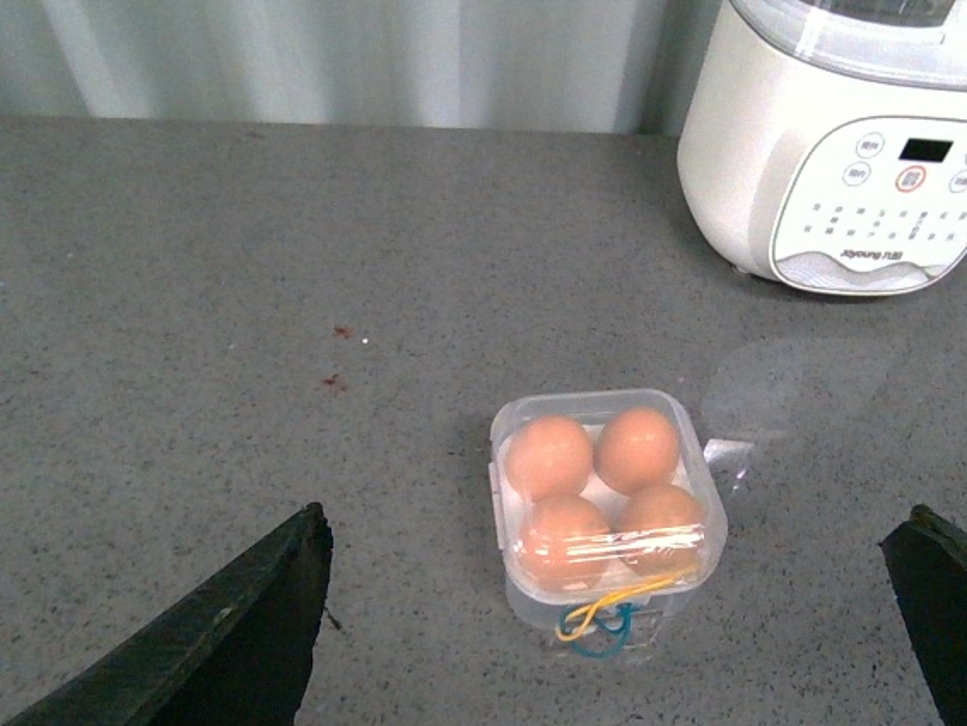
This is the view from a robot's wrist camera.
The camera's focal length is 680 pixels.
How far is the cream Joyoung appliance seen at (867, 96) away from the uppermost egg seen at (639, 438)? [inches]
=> 10.1 inches
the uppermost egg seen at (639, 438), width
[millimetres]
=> 43 millimetres
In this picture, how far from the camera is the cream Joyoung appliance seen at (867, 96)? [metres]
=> 0.403 metres
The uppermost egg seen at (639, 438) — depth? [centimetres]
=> 33.1 centimetres
